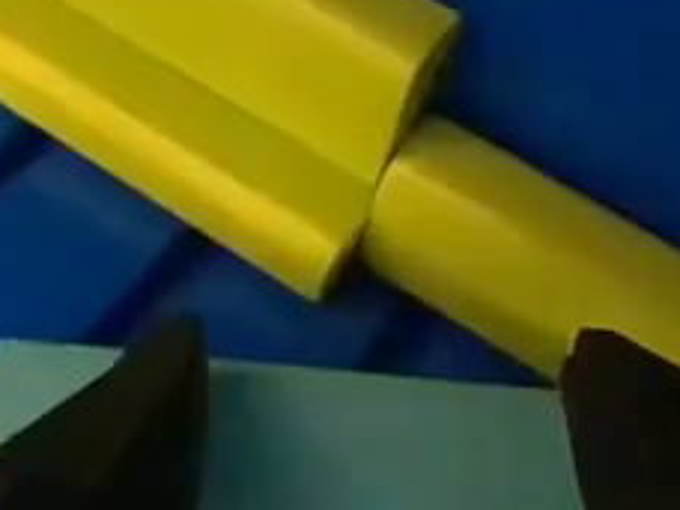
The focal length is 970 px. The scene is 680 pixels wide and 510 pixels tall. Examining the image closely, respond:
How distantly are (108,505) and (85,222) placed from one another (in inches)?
3.16

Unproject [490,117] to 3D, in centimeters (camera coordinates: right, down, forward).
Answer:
(2.1, -1.9, 13.6)

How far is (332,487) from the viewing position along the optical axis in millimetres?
109

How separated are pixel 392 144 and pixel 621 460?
5.3cm

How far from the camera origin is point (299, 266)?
0.132 m

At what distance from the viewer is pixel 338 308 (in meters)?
0.141

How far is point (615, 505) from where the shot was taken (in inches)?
3.74

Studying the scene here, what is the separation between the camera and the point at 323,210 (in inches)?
5.16

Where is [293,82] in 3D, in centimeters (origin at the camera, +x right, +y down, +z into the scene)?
(-0.6, -2.3, 12.9)

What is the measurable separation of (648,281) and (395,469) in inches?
1.65

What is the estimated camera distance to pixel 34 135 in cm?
14.9

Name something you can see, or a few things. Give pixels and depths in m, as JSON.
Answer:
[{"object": "flat-lying teal block", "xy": [350, 481], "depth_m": 0.110}]

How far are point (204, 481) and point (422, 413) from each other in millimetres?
27

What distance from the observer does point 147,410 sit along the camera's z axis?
0.083 m

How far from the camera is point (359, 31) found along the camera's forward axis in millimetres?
121
